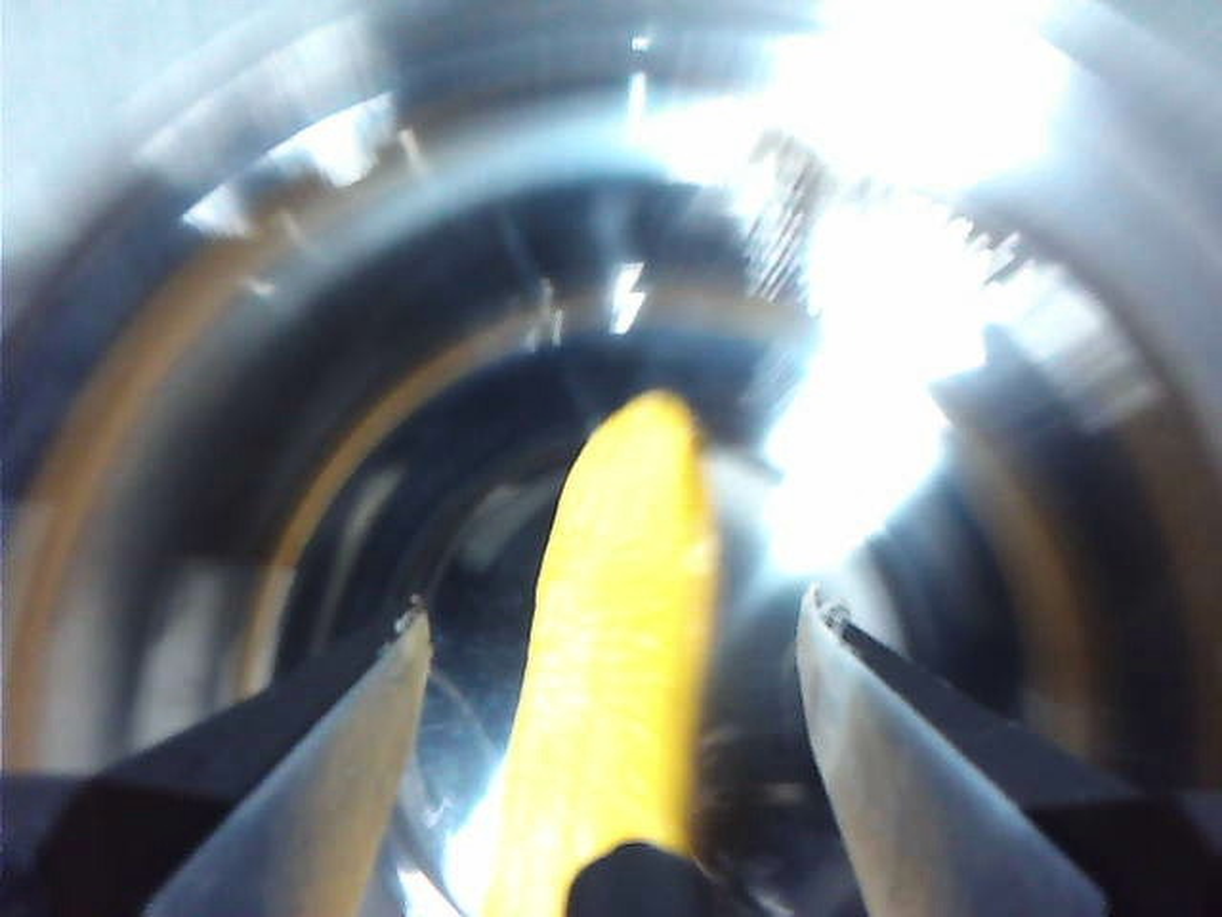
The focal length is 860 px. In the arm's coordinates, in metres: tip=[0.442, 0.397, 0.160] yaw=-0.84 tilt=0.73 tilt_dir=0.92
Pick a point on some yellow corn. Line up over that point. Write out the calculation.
Yellow corn: pixel (621, 631)
Where the gripper would land: (667, 690)
Error right in the image ≈ -0.009 m
Error up in the image ≈ 0.011 m
Image right, in the arm's axes = (cos(yaw), sin(yaw)) = (cos(-0.84), sin(-0.84)) = (0.667, -0.745)
Image up, in the arm's axes = (-sin(yaw), cos(yaw)) = (0.745, 0.667)
Move = error right × image right + error up × image up = -0.009 × (0.667, -0.745) + 0.011 × (0.745, 0.667) = (0.002, 0.014) m
Target = tip + move = (0.442, 0.397) + (0.002, 0.014) = (0.444, 0.411) m
Length of the move = √(0.002² + 0.014²) = 0.014 m
Lined up before the move (within 0.02 m)? 0.014 < 0.02, so yes
